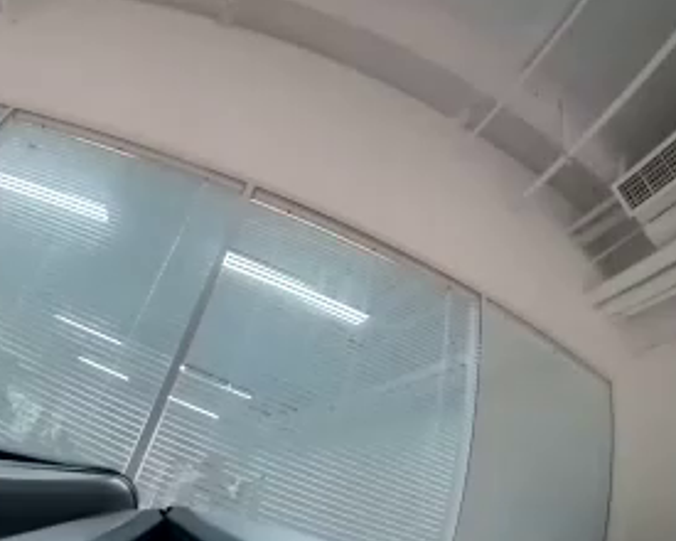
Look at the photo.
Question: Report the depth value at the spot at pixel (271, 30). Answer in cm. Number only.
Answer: 199

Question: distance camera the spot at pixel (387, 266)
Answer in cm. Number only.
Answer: 160

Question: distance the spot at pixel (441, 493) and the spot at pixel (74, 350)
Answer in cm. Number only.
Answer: 133

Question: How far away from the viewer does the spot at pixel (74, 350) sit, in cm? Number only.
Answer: 88

